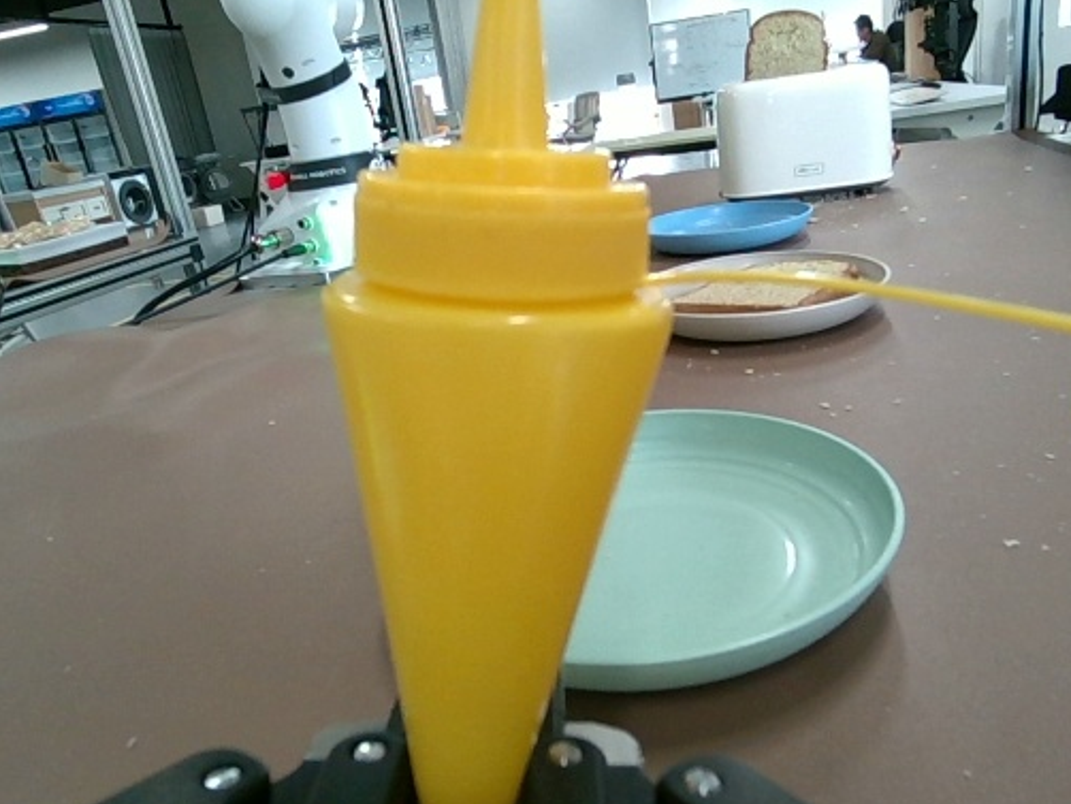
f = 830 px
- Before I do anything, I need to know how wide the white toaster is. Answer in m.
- Approx. 0.151 m.
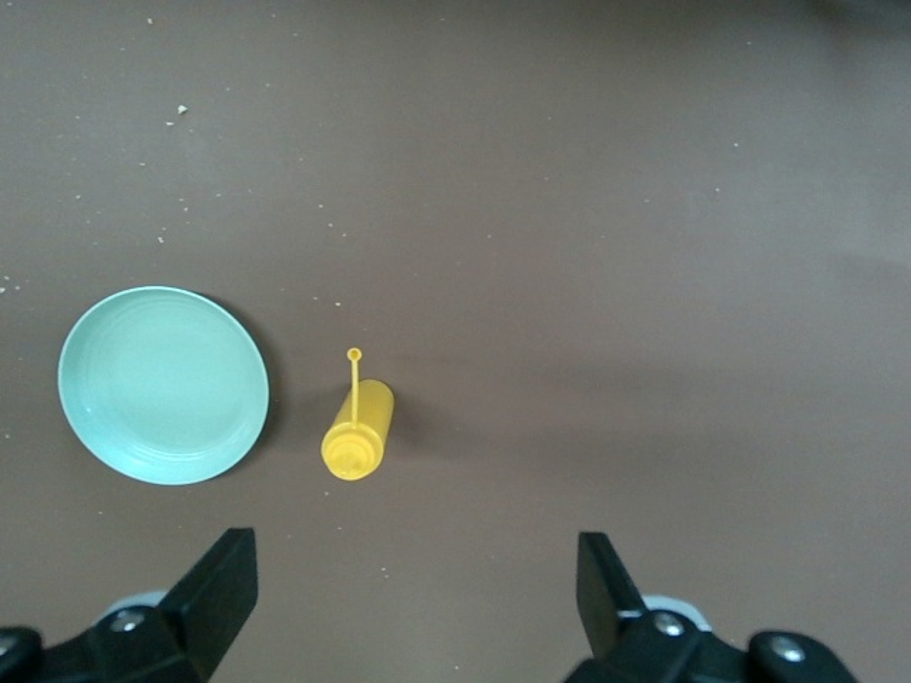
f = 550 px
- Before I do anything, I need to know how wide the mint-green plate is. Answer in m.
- Approx. 0.196 m.
